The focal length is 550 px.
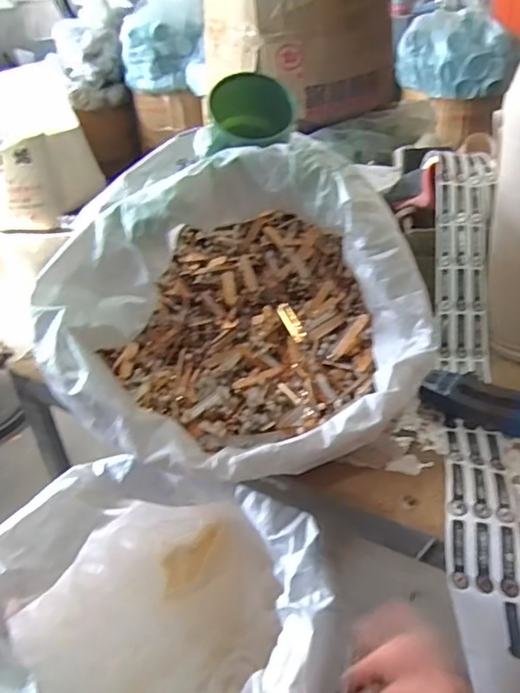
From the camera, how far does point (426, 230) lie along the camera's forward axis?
708 mm

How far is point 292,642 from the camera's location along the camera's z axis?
0.534 metres

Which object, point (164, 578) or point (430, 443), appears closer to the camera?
point (430, 443)

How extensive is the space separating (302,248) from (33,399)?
428 millimetres

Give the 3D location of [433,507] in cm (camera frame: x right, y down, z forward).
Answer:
(15.1, 14.0, 47.6)

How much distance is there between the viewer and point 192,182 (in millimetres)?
561

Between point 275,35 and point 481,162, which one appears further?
point 275,35

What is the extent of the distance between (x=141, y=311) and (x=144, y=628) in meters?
0.375

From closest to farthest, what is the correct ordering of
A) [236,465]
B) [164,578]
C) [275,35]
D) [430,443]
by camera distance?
[236,465] < [430,443] < [164,578] < [275,35]

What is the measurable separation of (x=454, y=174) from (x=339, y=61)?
1.266 meters

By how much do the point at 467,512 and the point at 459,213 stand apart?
40.5 cm

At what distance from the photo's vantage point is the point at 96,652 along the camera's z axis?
24.77 inches

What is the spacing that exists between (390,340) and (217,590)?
39.4 centimetres

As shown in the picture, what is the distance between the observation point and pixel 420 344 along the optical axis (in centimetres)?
54.3

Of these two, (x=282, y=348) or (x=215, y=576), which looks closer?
(x=282, y=348)

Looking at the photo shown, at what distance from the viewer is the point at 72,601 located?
699 millimetres

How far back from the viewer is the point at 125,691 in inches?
24.06

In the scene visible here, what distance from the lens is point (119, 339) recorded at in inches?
22.96

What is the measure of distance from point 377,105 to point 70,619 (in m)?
1.921

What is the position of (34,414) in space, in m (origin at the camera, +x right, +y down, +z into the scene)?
(-0.325, 0.098, 0.803)

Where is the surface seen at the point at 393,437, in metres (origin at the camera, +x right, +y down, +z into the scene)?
(0.136, 0.092, 0.555)

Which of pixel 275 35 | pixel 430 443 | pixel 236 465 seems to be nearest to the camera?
pixel 236 465

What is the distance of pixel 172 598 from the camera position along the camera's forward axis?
2.245ft
